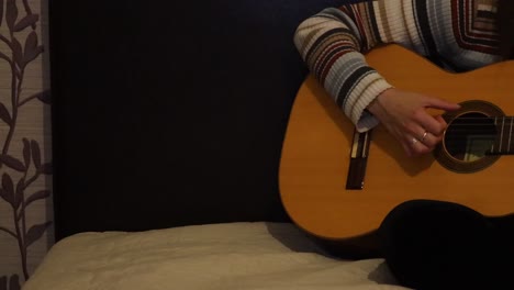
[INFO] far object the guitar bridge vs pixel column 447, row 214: guitar bridge
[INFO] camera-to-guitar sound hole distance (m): 1.42
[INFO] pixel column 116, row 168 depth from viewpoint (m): 1.69
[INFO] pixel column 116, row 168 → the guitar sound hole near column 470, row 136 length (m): 0.66
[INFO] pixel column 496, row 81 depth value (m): 1.41
